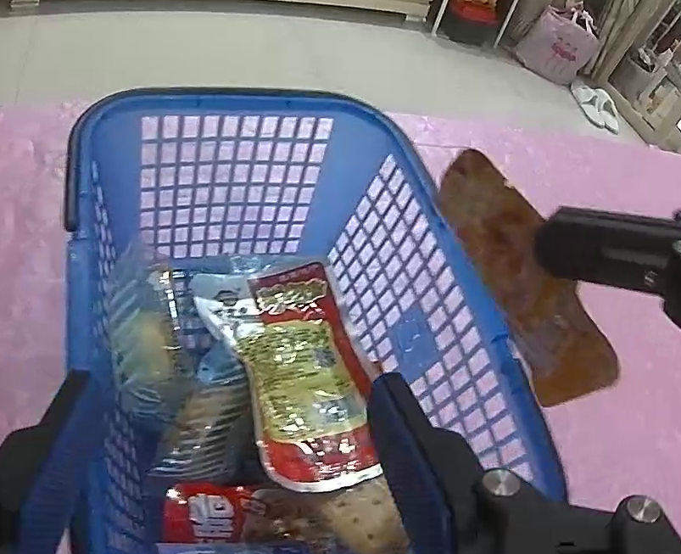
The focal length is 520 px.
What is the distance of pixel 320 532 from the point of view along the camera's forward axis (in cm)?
23.2

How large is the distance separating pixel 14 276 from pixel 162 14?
125.5 centimetres

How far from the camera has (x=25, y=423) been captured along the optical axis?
233 mm

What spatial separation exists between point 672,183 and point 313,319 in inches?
25.82

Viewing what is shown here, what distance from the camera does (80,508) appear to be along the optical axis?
0.12 meters

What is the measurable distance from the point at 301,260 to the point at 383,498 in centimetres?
14.5

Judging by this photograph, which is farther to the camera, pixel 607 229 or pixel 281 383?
pixel 281 383

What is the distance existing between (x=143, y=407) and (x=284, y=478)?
6.9cm

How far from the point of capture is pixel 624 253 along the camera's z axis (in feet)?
0.41

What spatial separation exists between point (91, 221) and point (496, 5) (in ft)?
6.04

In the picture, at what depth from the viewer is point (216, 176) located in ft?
0.93

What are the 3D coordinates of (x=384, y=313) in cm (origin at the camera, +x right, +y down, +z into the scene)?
(2.4, 2.0, 28.5)

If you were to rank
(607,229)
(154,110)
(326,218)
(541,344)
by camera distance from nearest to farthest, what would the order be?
(607,229) → (541,344) → (154,110) → (326,218)

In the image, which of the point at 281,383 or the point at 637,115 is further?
the point at 637,115

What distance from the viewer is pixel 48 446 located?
72 millimetres

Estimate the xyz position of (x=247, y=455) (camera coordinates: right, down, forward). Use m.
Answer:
(-0.041, 0.083, 0.229)

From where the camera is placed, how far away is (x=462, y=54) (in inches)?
63.99

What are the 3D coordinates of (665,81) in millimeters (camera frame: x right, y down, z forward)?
(1571, -840, 1958)

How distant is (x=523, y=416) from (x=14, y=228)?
32.1cm

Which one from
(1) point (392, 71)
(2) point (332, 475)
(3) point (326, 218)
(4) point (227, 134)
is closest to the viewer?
(2) point (332, 475)

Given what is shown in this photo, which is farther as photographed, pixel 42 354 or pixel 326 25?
pixel 326 25

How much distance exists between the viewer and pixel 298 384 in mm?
245

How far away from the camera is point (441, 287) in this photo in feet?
0.79
